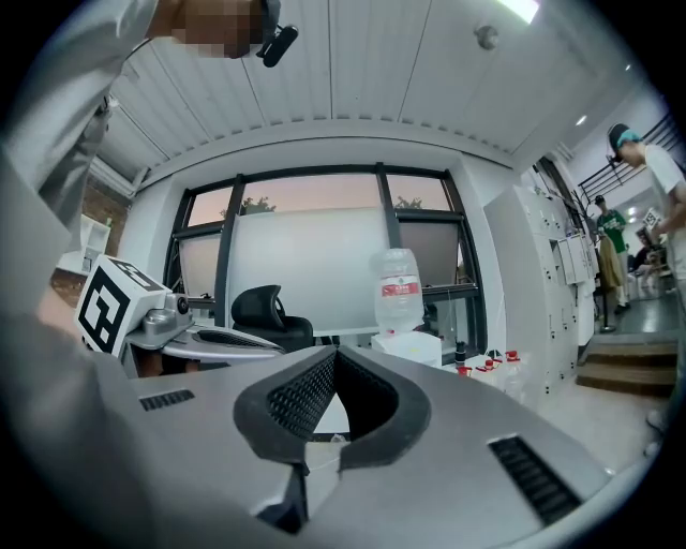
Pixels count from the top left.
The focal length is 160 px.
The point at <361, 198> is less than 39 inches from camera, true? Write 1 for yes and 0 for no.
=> 0
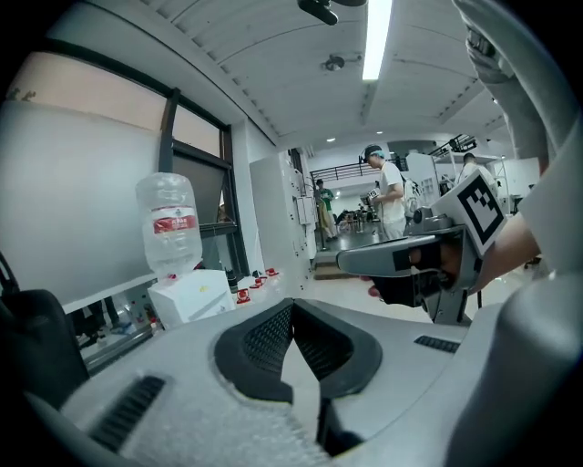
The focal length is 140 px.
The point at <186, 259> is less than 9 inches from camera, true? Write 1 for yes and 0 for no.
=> 0
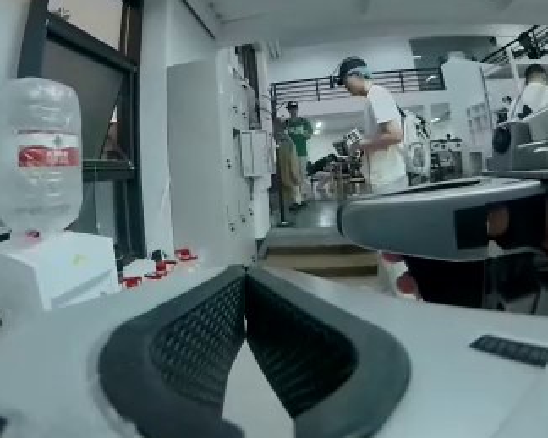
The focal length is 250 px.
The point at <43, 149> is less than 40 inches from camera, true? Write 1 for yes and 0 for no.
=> 1
